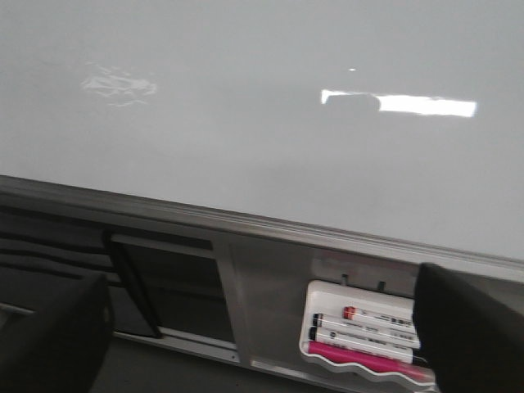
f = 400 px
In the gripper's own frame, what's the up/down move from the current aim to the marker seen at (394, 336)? Down: 227 millimeters
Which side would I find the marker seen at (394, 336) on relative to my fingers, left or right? Right
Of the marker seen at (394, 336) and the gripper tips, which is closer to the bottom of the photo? The marker seen at (394, 336)
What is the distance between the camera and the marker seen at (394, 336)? 428 millimeters
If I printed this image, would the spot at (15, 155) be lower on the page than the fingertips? No
